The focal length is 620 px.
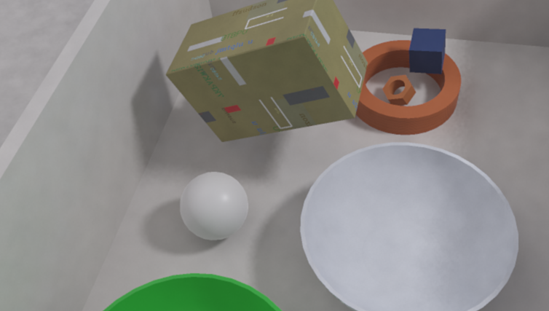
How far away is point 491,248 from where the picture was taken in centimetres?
47.3

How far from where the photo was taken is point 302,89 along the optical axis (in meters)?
0.472

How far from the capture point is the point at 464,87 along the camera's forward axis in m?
0.611

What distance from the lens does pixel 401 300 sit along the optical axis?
47.4 centimetres

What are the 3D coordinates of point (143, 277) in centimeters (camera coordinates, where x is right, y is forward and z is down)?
(-10.9, 51.0, 10.1)

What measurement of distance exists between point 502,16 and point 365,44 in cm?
13.8

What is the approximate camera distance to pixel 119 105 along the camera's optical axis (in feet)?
1.675

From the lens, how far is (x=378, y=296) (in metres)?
0.477

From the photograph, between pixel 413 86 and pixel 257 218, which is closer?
pixel 257 218

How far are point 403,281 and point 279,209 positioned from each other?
0.402 feet

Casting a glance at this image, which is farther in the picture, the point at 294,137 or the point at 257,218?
the point at 294,137

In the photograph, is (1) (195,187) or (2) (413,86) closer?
(1) (195,187)

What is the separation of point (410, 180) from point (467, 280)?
0.095m

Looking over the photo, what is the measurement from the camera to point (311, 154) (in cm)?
57.5

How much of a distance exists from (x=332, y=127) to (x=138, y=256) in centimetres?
21.7

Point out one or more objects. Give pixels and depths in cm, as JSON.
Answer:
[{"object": "cube", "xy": [427, 50], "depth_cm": 57.0}, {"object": "bowl", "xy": [409, 234], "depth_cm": 51.0}, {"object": "box", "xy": [271, 66], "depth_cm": 46.0}]

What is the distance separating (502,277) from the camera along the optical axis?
43.5 centimetres

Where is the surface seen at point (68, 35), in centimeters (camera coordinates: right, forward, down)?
(-60.5, 179.7, -35.4)
